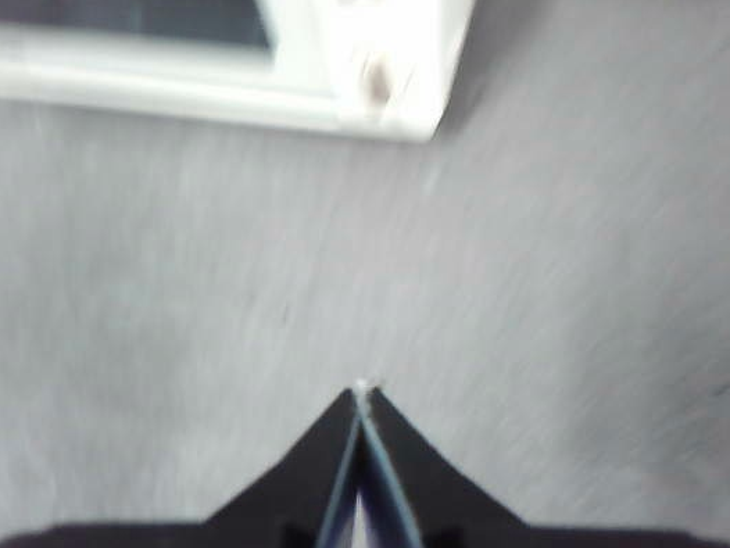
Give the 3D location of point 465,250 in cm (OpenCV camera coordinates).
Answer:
(6.3, -1.5, 39.4)

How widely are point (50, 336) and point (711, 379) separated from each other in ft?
1.291

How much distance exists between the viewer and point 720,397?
0.333 meters

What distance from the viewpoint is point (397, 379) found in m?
0.361

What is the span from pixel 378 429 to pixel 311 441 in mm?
12

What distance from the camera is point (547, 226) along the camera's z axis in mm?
395

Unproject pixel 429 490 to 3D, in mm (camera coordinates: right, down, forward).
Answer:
(9, 30, 87)

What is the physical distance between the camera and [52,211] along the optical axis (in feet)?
1.482

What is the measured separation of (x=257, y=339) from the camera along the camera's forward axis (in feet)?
1.260

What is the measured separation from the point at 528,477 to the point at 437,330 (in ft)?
0.312

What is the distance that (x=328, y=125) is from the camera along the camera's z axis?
425mm

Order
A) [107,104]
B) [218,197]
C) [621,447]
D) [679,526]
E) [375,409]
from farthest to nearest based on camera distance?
[107,104], [218,197], [621,447], [679,526], [375,409]

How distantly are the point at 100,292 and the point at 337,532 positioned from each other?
362 millimetres

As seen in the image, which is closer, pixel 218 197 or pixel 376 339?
pixel 376 339

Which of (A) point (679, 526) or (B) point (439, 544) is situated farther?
(A) point (679, 526)

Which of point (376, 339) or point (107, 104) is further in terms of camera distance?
point (107, 104)

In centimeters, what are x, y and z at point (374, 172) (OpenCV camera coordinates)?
(0.6, -7.0, 43.1)

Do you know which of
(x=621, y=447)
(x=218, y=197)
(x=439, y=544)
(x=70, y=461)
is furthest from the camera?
(x=218, y=197)

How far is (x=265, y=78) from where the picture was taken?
40.7 centimetres

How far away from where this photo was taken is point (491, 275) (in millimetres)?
384

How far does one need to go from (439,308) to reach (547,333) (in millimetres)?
64

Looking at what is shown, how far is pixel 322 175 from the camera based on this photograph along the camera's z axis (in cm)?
43.6

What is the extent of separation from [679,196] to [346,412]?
35.1 cm
